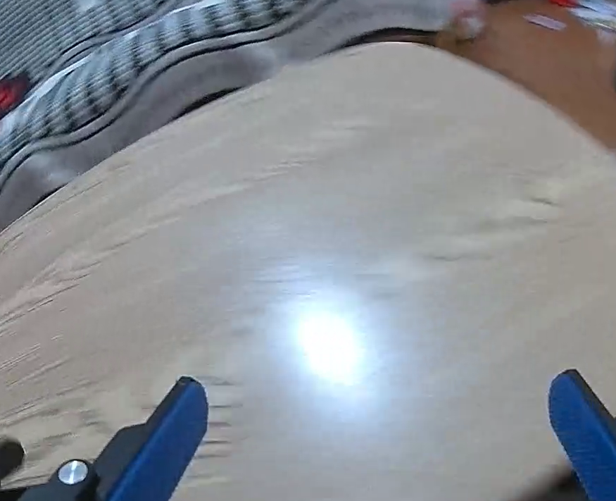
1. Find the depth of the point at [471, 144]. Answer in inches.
about 12.4 inches
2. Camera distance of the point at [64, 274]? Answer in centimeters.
about 38.8 centimeters
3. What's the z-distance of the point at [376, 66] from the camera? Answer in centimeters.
about 45.6 centimeters
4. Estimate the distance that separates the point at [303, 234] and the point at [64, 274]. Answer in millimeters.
about 262 millimeters
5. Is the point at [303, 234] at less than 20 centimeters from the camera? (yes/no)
no
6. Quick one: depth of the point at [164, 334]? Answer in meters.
about 0.286 meters
